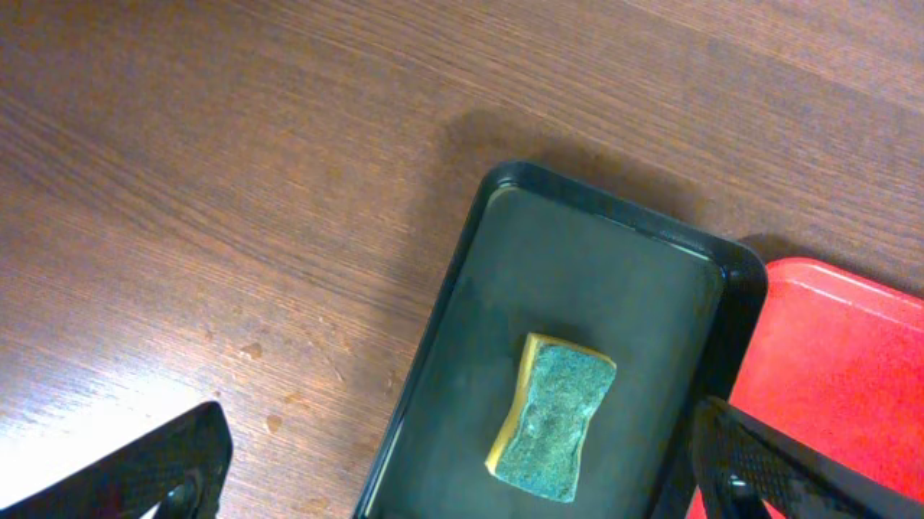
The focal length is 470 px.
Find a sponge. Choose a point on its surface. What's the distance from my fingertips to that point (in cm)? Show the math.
Where the fingertips would meet: pixel (459, 426), depth ≈ 9.5 cm
Sponge: pixel (566, 379), depth ≈ 29.5 cm
Ahead = object depth - fingertip depth = 29.5 - 9.5 = 20.0 cm
Right of the fingertips ≈ 6.5 cm
Down from the fingertips ≈ 4.1 cm
Total distance = sqrt(ahead^2 + right^2 + down^2) = sqrt(20.0^2 + 6.5^2 + 4.1^2) = 21.4 cm
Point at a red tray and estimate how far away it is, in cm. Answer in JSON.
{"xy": [829, 384], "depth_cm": 32.3}
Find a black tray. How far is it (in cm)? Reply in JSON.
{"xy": [579, 268], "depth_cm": 32.3}
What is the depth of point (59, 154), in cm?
32.3
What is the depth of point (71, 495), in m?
0.060
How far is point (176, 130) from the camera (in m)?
0.327
